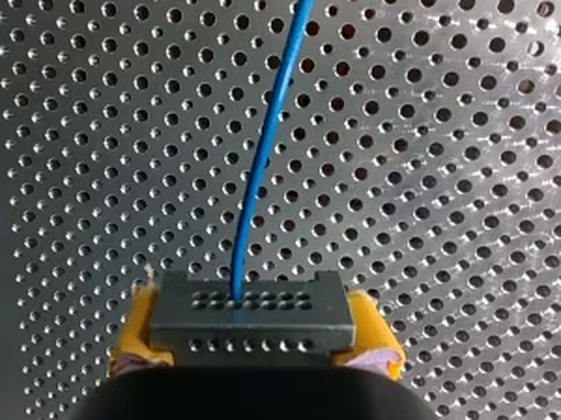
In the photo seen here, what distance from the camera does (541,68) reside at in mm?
318

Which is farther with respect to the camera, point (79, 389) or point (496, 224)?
point (79, 389)

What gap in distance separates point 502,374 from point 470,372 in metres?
0.020

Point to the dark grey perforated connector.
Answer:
(253, 314)

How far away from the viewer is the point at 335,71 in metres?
0.329

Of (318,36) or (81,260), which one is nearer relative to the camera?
(318,36)

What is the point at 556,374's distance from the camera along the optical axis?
378 mm

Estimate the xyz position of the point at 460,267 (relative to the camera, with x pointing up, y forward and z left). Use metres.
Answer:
(-0.037, 0.361, -0.113)

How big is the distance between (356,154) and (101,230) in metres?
0.179

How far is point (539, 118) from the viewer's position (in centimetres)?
32.7

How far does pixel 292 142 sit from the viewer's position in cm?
34.6

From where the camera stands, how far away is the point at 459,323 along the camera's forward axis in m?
0.374

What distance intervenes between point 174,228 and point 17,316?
150 millimetres

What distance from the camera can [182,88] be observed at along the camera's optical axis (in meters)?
0.342

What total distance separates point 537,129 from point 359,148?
9.7 cm

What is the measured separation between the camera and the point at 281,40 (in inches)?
12.85

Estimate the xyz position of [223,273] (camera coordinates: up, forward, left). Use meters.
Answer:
(-0.044, 0.384, 0.039)

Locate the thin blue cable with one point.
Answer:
(266, 146)

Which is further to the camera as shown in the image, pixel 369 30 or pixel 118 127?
pixel 118 127
